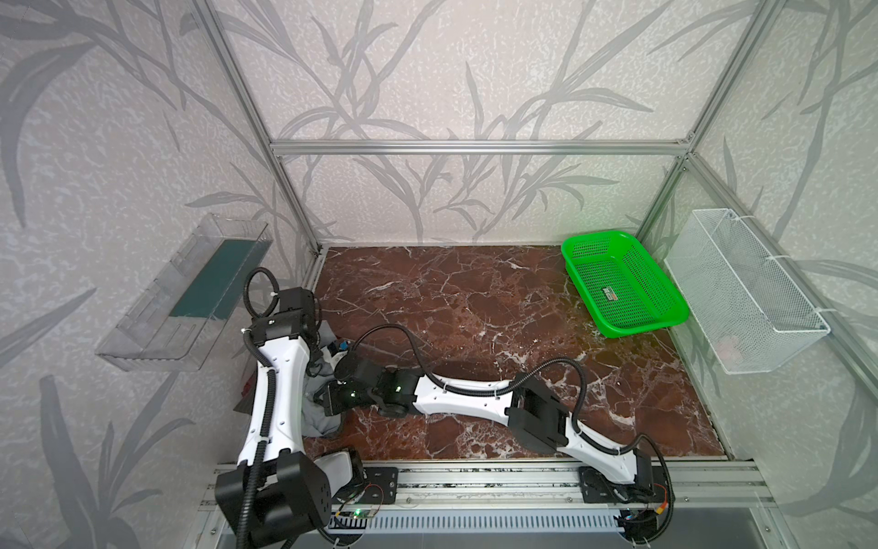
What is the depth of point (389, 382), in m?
0.662
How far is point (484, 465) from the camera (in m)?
0.792
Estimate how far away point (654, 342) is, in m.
1.002
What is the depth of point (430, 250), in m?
1.240
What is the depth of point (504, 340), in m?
1.003
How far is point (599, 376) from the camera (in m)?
0.928
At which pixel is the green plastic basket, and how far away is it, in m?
(620, 289), 1.115 m
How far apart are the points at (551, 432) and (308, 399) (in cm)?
52.2
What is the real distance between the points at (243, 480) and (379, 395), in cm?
27.2
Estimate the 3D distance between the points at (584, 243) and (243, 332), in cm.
100.4
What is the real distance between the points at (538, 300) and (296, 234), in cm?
85.9
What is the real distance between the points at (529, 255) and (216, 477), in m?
1.040
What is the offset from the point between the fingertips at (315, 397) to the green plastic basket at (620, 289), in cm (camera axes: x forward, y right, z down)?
35.7, 85.6, -23.0
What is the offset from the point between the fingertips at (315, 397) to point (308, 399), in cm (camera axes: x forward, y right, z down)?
-1.5, -0.8, -0.3
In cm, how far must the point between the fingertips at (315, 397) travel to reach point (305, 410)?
3.1
